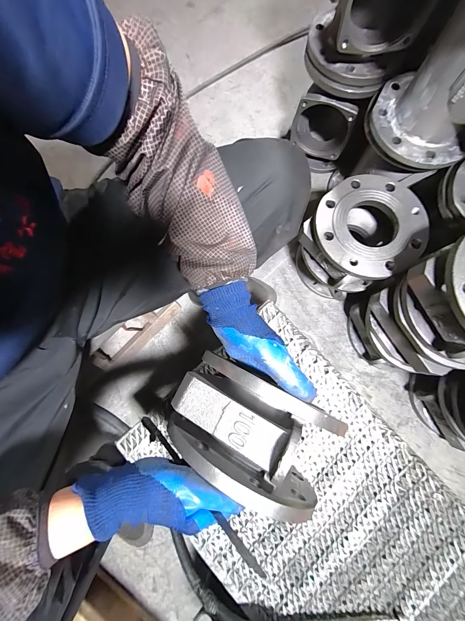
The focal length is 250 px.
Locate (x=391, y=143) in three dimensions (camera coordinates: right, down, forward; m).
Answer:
(0.305, -0.321, 0.483)

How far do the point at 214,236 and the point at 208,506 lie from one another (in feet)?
0.883

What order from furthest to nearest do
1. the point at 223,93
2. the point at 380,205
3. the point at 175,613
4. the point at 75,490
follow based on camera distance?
1. the point at 223,93
2. the point at 175,613
3. the point at 380,205
4. the point at 75,490

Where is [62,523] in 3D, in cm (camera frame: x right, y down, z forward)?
(-15.2, 19.0, 22.4)

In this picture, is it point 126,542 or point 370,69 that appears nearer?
point 370,69

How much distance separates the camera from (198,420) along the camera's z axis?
0.285 meters

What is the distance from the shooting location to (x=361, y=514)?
43.3 centimetres

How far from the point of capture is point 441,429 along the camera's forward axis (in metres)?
0.581

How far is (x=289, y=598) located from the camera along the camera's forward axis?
416 mm

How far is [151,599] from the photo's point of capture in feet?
1.945

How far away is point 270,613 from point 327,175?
98.5cm

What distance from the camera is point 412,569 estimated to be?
0.412m

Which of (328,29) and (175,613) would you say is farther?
(175,613)

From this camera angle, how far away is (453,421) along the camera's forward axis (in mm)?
537

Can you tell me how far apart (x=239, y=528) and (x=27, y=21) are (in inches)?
24.23

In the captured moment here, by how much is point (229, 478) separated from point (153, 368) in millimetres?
487

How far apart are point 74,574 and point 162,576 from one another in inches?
16.41

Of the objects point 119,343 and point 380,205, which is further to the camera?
point 119,343

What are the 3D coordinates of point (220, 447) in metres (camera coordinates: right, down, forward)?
(-0.014, 0.164, 0.301)

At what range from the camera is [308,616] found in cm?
40.6

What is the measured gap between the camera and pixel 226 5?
893mm

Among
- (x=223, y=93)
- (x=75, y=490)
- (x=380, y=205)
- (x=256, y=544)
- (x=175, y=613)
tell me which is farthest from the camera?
(x=223, y=93)

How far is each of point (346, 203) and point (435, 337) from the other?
291 millimetres
